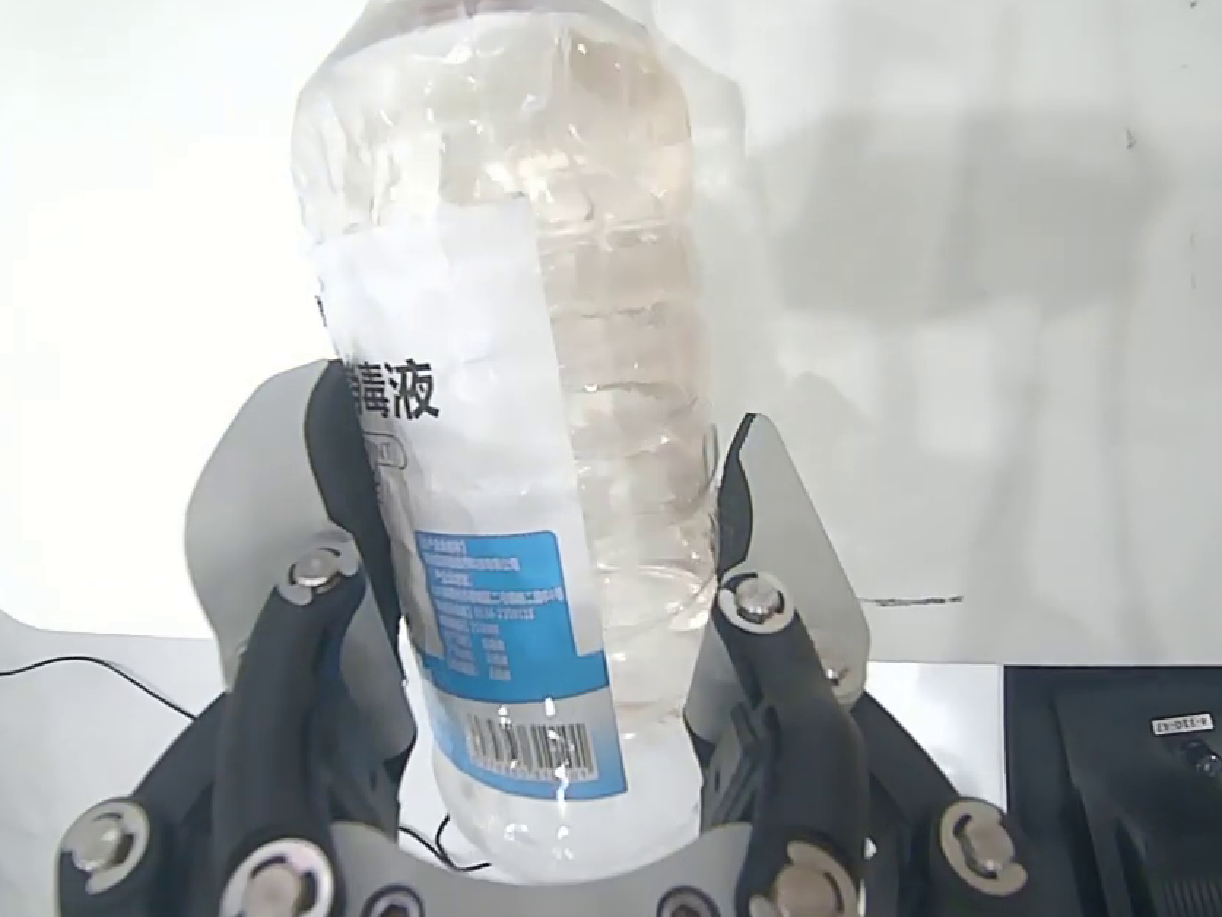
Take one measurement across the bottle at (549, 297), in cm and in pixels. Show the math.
True size ≈ 5.4 cm
Endpoints: (335, 342), (692, 267)
Size in pixels = √((692 − 335)² + (342 − 267)²) = 365 px
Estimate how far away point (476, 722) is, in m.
0.113
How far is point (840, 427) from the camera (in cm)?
15.8
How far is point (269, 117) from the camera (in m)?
0.183
